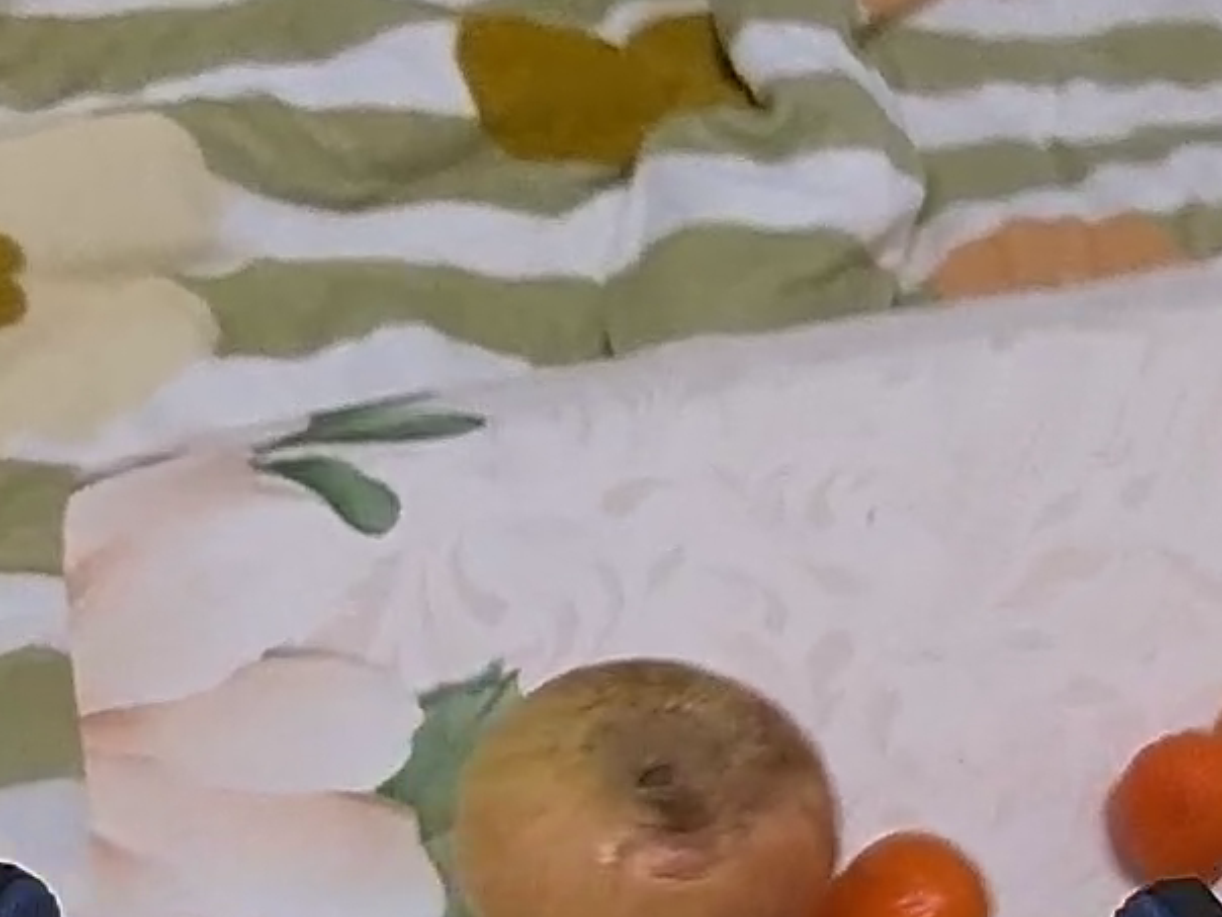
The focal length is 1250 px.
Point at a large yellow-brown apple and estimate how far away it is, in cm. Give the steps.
Location: (650, 814)
Endpoints: (454, 844), (836, 844)
Size in pixels = 836 − 454 = 382 px
Physical size ≈ 6.9 cm
Distance from the camera = focal length × physical size ÷ size in pixels = 1250 × 6.9 ÷ 382 = 22.6 cm
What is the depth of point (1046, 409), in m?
0.358
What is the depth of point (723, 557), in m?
0.318
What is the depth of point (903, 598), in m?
0.314
